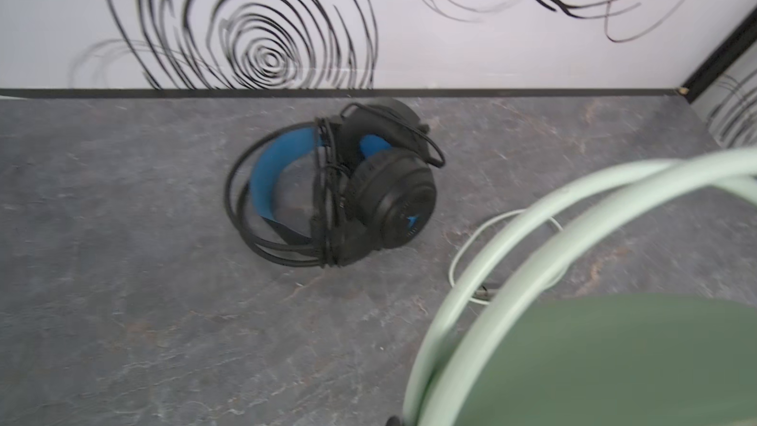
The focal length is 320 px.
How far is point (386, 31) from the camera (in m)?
0.450
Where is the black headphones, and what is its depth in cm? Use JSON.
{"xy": [374, 191], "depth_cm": 29.5}
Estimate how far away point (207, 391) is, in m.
0.286
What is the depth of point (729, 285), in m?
0.422
